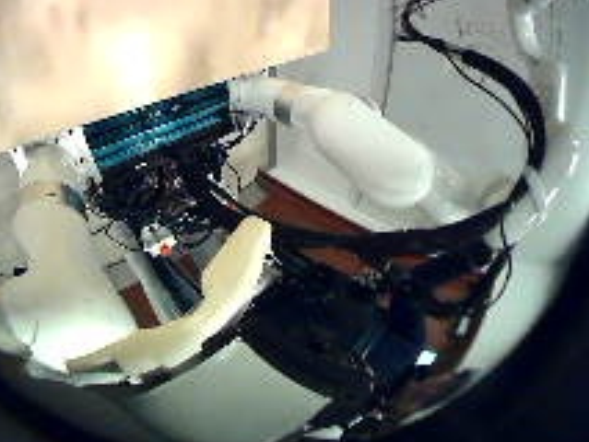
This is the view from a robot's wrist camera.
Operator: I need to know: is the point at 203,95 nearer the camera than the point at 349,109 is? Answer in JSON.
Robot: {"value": false}
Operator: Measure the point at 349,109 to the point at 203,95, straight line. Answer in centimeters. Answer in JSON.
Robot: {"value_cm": 30.3}
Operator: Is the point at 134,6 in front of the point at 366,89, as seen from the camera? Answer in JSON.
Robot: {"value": true}
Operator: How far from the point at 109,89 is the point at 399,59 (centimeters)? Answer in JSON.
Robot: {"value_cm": 119.6}
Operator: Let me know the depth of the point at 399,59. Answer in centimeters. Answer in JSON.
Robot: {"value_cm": 81.9}
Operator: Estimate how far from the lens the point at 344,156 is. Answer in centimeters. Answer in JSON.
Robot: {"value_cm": 30.6}
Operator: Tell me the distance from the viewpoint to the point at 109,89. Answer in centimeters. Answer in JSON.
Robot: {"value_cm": 18.2}
